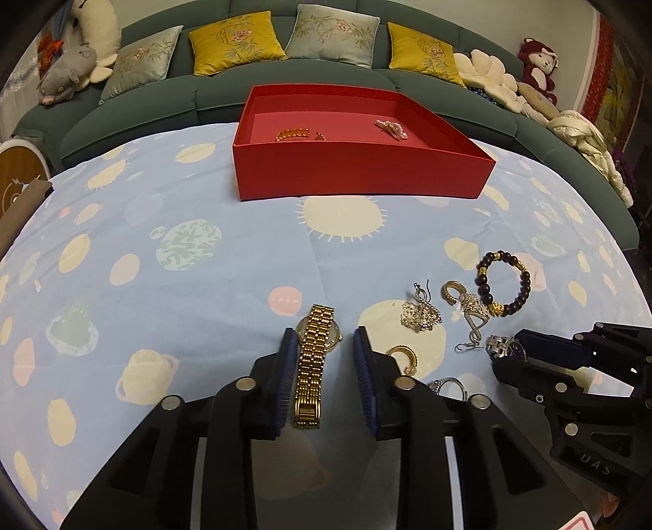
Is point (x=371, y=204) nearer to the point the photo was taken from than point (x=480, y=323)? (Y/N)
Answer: N
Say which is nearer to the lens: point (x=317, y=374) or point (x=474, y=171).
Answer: point (x=317, y=374)
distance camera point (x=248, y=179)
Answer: 6.8 inches
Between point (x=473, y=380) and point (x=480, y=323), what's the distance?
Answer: 1.6 inches
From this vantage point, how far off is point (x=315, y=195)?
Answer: 7.8 inches
